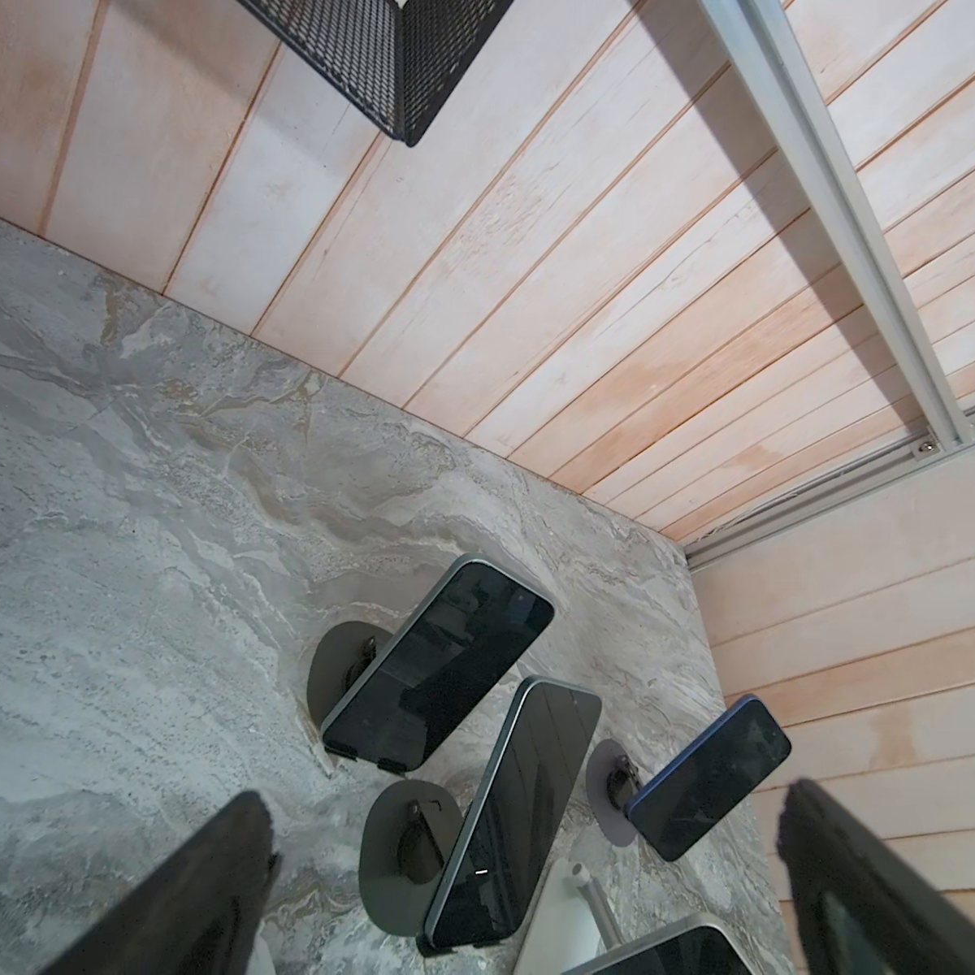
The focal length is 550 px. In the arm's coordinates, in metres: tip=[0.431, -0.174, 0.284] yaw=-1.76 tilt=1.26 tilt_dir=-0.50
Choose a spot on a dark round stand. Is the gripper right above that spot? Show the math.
Dark round stand: at (413, 821)
Going straight down, the gripper lands at: (105, 919)
Offset right in the picture ≈ 0.155 m
Offset up in the picture ≈ 0.055 m
Picture right, in the arm's axes = (cos(yaw), sin(yaw)) = (cos(-1.76), sin(-1.76)) = (-0.188, -0.982)
Picture up, in the arm's axes = (-sin(yaw), cos(yaw)) = (0.982, -0.188)
Move = offset right × picture right + offset up × picture up = 0.155 × (-0.188, -0.982) + 0.055 × (0.982, -0.188) = (0.025, -0.163) m
Goal = tip + move = (0.431, -0.174) + (0.025, -0.163) = (0.456, -0.337) m
Distance to move = √(0.025² + (-0.163)²) = 0.165 m
Lined up (within 0.02 m)? 0.165 ≥ 0.02, so no
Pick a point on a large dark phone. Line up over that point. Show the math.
Large dark phone: at (721, 766)
Going straight down, the gripper lands at: (105, 919)
Offset right in the picture ≈ 0.392 m
Offset up in the picture ≈ 0.108 m
Picture right, in the arm's axes = (cos(yaw), sin(yaw)) = (cos(-1.76), sin(-1.76)) = (-0.188, -0.982)
Picture up, in the arm's axes = (-sin(yaw), cos(yaw)) = (0.982, -0.188)
Move = offset right × picture right + offset up × picture up = 0.392 × (-0.188, -0.982) + 0.108 × (0.982, -0.188) = (0.032, -0.405) m
Goal = tip + move = (0.431, -0.174) + (0.032, -0.405) = (0.463, -0.579) m
Distance to move = √(0.032² + (-0.405)²) = 0.406 m
Lined up already (within 0.02 m)? 0.406 ≥ 0.02, so no
